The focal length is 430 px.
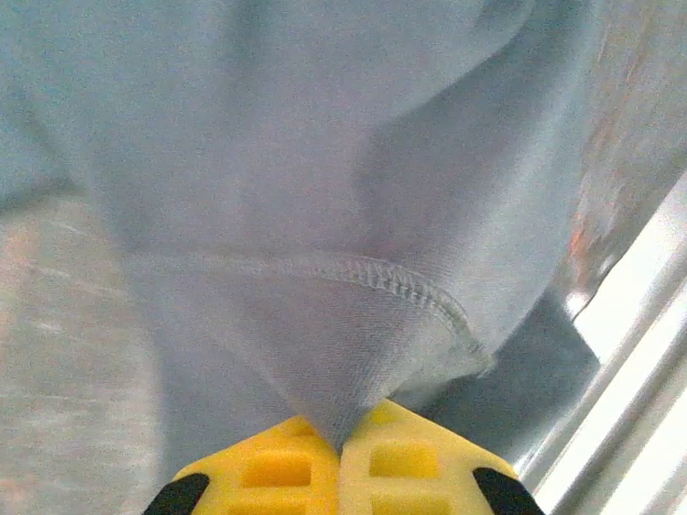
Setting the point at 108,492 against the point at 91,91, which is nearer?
the point at 108,492

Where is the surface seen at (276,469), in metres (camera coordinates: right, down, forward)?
(-0.011, 0.037, 0.074)

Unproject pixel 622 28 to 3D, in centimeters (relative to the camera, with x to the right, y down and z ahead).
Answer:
(10.5, -8.6, 16.4)

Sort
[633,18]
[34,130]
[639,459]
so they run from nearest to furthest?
[639,459]
[633,18]
[34,130]

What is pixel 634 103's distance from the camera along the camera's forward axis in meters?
0.160

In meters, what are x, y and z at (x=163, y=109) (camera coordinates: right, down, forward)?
(-0.078, -0.064, 0.185)

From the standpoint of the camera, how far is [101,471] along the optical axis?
0.161 meters

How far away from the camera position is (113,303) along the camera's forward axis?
170 mm

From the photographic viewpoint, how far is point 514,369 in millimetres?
162

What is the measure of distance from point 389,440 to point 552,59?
0.159m

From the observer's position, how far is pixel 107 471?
161 millimetres

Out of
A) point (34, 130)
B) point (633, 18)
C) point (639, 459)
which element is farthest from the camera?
point (34, 130)

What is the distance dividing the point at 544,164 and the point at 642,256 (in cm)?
4.7

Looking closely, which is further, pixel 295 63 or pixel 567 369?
pixel 295 63

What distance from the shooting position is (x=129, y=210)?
0.602 ft

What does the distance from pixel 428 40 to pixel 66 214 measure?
0.169 metres

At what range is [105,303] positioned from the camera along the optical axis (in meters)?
0.168

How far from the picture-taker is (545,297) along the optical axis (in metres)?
0.166

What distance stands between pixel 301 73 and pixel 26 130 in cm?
12.2

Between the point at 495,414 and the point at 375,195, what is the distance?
0.094 meters

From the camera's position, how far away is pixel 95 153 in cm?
18.5

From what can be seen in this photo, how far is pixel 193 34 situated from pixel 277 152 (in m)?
0.063

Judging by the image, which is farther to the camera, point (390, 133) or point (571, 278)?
point (390, 133)
